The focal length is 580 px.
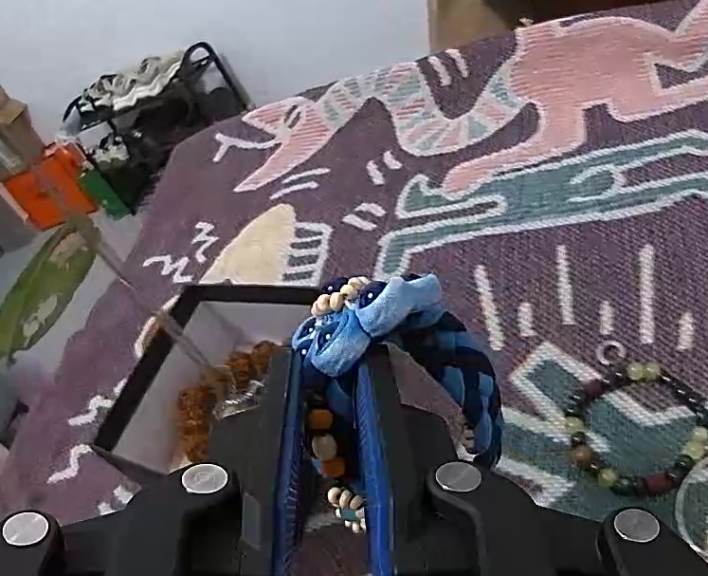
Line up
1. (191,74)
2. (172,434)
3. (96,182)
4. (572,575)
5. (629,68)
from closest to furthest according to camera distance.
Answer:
(572,575) → (172,434) → (629,68) → (191,74) → (96,182)

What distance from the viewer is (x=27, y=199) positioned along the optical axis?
8.005ft

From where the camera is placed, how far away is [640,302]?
27.3cm

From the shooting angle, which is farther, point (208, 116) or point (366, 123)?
point (208, 116)

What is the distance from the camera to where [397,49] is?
1.766 m

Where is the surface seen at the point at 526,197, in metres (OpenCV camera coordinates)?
(0.109, -0.055, 0.355)

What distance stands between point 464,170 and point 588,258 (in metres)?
0.126

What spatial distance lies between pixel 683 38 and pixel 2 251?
3.102 meters

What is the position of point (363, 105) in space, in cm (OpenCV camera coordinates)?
(0.9, -15.7, 48.9)

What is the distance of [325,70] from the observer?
187.0cm

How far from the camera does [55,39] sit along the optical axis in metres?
1.899

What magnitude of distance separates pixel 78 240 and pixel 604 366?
2.450 m

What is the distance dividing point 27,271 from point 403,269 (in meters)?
2.525

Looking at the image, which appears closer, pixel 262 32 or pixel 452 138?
pixel 452 138

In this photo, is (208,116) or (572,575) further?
(208,116)

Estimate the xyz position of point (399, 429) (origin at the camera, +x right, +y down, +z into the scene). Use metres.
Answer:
(0.007, 0.022, 0.089)

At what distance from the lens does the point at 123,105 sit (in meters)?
1.808

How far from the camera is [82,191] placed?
2.353 m

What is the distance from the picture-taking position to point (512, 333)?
0.297 m

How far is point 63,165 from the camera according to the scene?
228.7 centimetres

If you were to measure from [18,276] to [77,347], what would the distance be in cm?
237.1

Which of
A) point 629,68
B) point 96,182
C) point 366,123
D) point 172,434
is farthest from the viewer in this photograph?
point 96,182

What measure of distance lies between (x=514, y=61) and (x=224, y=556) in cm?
43.4
